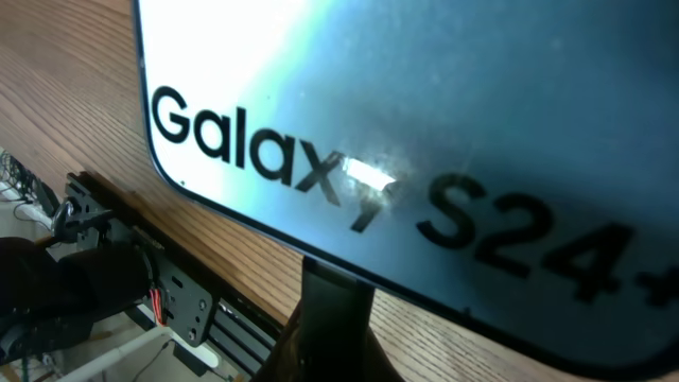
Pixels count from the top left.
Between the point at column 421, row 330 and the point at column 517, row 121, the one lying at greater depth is the point at column 421, row 330.
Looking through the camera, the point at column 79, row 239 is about 39.2 cm away.
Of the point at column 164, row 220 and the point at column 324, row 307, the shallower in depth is the point at column 324, row 307.
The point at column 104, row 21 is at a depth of 36.0 cm.
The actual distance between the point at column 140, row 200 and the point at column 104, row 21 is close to 19.2 cm.
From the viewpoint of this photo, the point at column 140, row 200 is 37.8 cm away.
